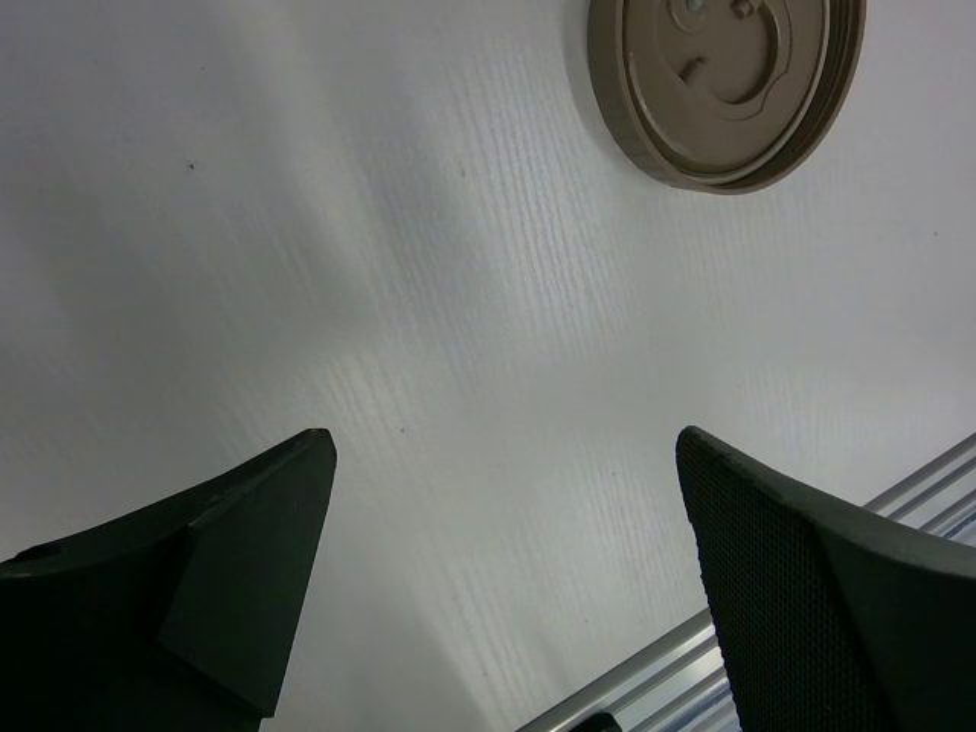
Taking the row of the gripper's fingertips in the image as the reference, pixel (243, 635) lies below it.
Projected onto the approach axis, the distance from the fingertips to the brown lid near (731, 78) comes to 0.155 meters.
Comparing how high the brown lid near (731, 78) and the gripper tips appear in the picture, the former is higher.
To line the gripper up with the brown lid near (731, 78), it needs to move 0.090 meters to the right.
